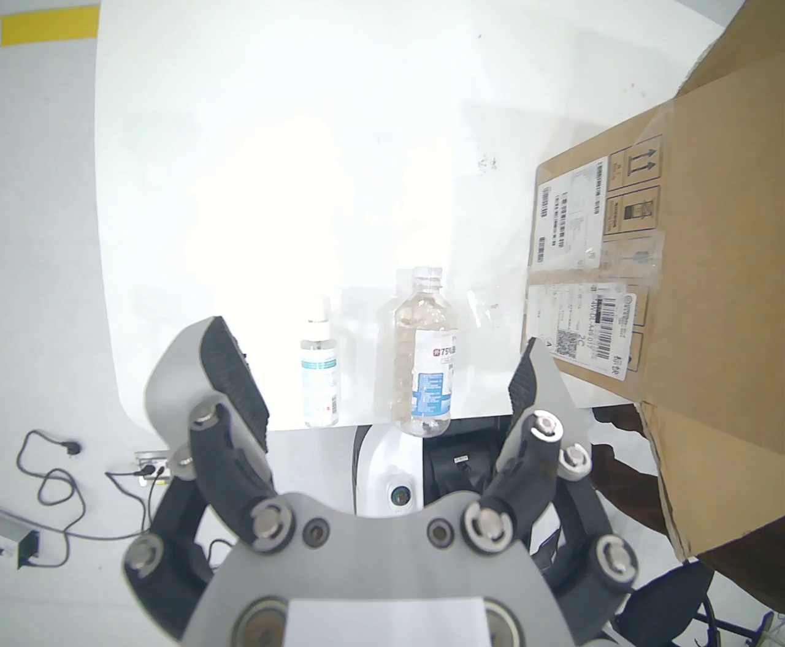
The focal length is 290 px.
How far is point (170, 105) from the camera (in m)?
0.266
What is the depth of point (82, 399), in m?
0.823
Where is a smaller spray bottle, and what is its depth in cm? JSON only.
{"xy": [317, 349], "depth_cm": 29.9}
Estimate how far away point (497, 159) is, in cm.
33.3
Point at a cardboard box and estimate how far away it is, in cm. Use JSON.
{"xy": [688, 239], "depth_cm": 19.1}
